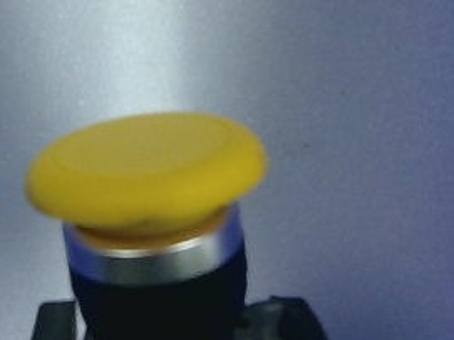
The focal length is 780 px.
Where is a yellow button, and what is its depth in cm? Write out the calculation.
Location: (146, 175)
Opposite edges: (27, 193), (265, 157)
Apparent span = sqrt((265 - 27)**2 + (193 - 157)**2) = 241 px
Actual span ~ 4.3 cm
Distance = focal length * actual span / apparent span = 780 * 4.3 / 241 = 13.9 cm
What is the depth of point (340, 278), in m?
0.211
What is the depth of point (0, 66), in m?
0.210
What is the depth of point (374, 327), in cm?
21.2
